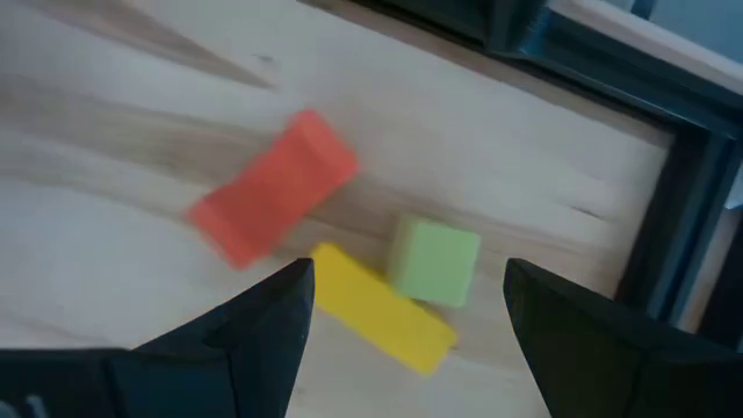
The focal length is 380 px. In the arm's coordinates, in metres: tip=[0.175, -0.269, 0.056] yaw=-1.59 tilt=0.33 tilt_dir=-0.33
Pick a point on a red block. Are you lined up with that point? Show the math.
Red block: pixel (272, 186)
Going straight down, the gripper lands at: (390, 250)
Error right in the picture ≈ -0.047 m
Error up in the picture ≈ 0.027 m
Picture right, in the arm's axes = (cos(yaw), sin(yaw)) = (cos(-1.59), sin(-1.59)) = (-0.019, -1.000)
Picture up, in the arm's axes = (-sin(yaw), cos(yaw)) = (1.000, -0.019)
Move = error right × picture right + error up × picture up = -0.047 × (-0.019, -1.000) + 0.027 × (1.000, -0.019) = (0.028, 0.046) m
New position = tip + move = (0.175, -0.269) + (0.028, 0.046) = (0.203, -0.223) m
Length of the move = √(0.028² + 0.046²) = 0.054 m
Lined up (within 0.02 m)? 0.054 ≥ 0.02, so no
